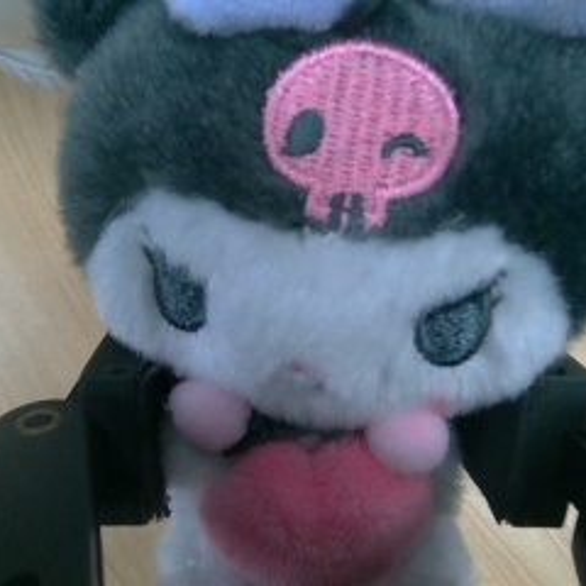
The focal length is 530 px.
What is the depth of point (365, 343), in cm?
6.6
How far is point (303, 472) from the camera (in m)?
0.073
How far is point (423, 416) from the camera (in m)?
0.072
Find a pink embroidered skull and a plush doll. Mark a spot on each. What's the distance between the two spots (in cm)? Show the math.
Pink embroidered skull: pixel (360, 111), depth ≈ 5.8 cm
Plush doll: pixel (362, 179), depth ≈ 6.0 cm
Difference in the image plane ≈ 0.7 cm
Depth difference = 6.0 - 5.8 = 0.2 cm
Distance = sqrt(difference in the image plane^2 + depth difference^2) = sqrt(0.7^2 + 0.2^2) = 0.7 cm
